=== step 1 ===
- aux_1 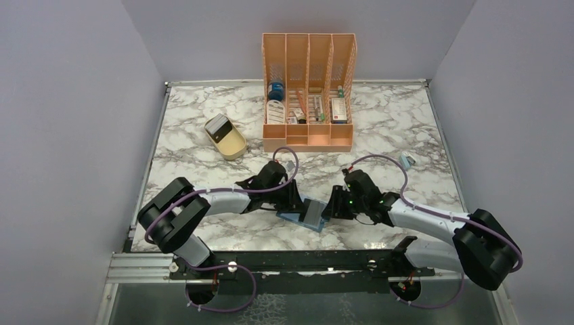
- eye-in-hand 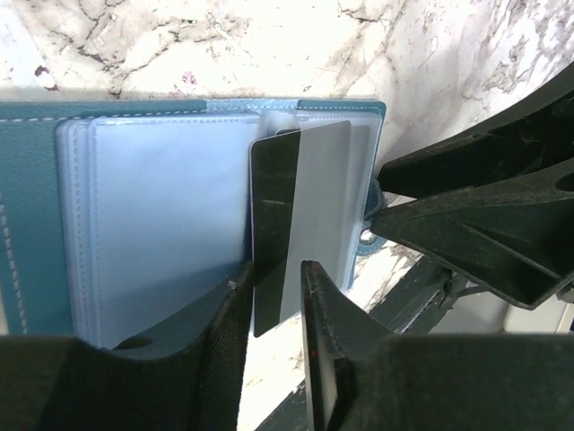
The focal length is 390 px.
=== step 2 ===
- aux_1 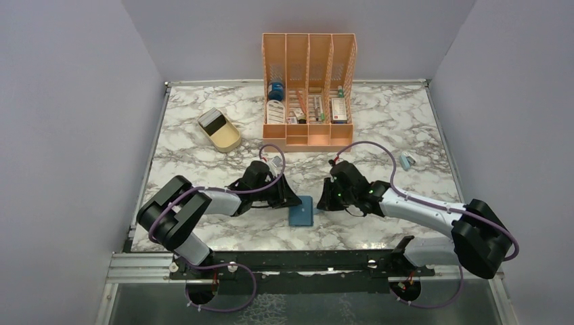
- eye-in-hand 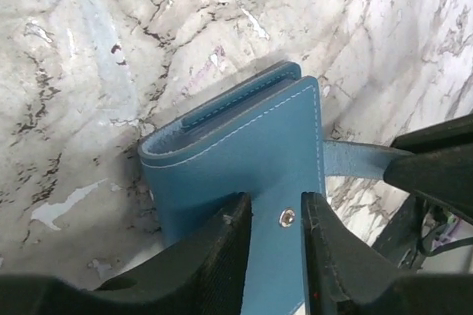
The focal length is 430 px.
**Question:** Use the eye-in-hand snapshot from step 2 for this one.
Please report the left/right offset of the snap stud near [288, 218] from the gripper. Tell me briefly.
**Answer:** About 4mm right.

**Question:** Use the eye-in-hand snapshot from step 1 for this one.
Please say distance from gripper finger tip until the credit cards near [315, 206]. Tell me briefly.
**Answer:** 33mm.

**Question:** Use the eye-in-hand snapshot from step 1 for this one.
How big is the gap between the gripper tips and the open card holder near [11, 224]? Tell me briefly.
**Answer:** 86mm, roughly.

